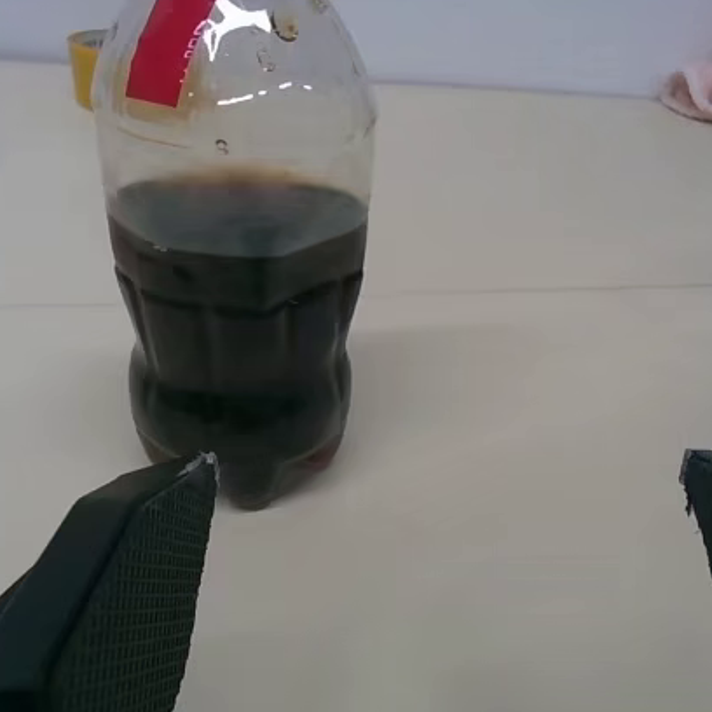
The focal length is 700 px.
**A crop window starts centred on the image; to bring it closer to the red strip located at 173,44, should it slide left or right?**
left

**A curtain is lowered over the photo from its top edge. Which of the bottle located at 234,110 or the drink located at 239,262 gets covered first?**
the bottle

